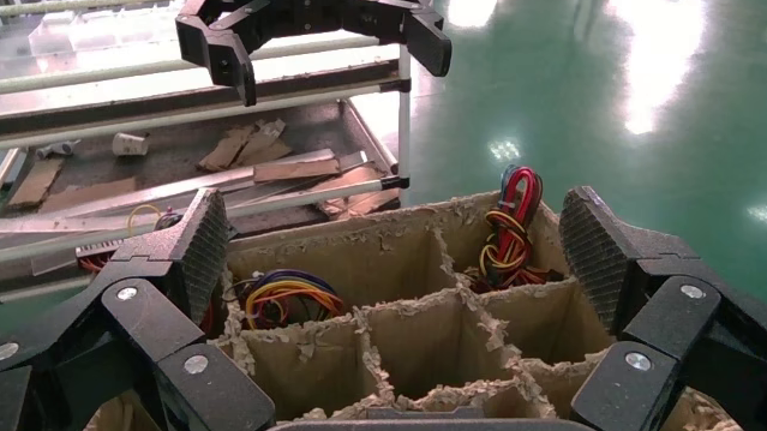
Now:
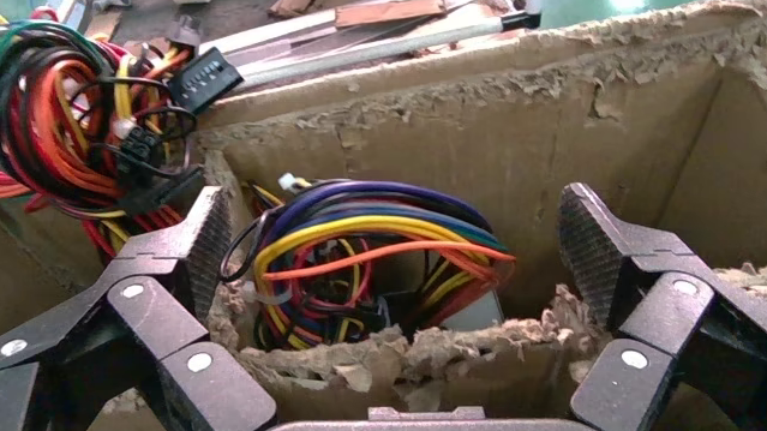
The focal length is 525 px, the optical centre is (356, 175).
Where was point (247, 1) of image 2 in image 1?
[179, 156]
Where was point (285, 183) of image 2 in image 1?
[255, 275]
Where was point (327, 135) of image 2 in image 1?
[270, 256]
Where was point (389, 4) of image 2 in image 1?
[297, 164]
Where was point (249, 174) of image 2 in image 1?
[235, 274]
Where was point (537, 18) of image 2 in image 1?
[406, 181]
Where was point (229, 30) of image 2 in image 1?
[163, 180]
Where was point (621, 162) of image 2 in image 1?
[399, 270]
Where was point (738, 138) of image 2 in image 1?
[436, 258]
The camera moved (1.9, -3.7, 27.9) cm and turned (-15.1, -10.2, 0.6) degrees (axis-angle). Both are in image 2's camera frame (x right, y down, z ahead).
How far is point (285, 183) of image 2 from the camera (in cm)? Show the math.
Match in image 1: (255, 275)
Lens distortion: small
Corrected for the turn = (255, 275) rotated by (15.1, 10.2, -0.6) degrees = (351, 135)
Disparity in x = 351 - 285 = 66 px
Pixels from centre = 351 - 356 = -5 px
Depth = (focal length * move right - pixels from centre * move ahead) / disparity = (525 * 1.9 - (-5) * 27.9) / 66 = (997.5 - (-139.5)) / 66 = 1137 / 66 = 17.2 cm
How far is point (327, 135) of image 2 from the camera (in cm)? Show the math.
Match in image 1: (270, 256)
Lens distortion: small
Corrected for the turn = (270, 256) rotated by (15.1, 10.2, -0.6) degrees = (365, 117)
Disparity in x = 365 - 327 = 38 px
Pixels from centre = 365 - 356 = 9 px
Depth = (focal length * move right - pixels from centre * move ahead) / disparity = (525 * 1.9 - 9 * 27.9) / 38 = (997.5 - 251.1) / 38 = 746.4 / 38 = 19.6 cm
